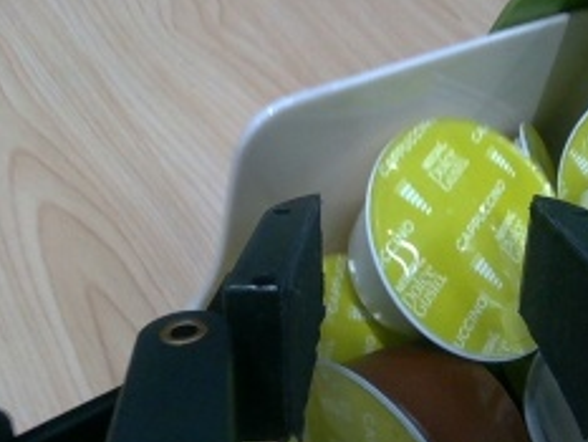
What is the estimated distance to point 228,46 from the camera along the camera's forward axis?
0.943ft

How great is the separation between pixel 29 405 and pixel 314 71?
19.8 cm

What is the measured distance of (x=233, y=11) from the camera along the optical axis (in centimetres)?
30.8

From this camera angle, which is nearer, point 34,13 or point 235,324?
point 235,324

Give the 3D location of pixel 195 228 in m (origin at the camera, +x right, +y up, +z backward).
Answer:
(-0.036, -0.003, -0.214)

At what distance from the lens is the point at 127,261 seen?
7.88 inches

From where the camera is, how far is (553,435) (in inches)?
3.50

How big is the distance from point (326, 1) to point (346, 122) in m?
0.256

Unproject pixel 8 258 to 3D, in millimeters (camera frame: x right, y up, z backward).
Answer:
(-92, -12, -193)

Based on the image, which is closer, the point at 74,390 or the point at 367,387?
the point at 367,387

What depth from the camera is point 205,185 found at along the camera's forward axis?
0.748ft

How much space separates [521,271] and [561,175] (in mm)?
41

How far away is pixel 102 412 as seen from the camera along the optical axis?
0.069 m

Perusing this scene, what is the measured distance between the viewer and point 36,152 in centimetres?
22.3

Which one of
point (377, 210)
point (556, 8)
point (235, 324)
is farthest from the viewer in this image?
point (556, 8)

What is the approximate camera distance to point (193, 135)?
244mm

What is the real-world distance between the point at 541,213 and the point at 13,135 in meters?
0.206

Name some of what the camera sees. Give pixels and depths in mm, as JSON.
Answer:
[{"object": "yellow-lidded capsule", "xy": [442, 238], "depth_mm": 109}]
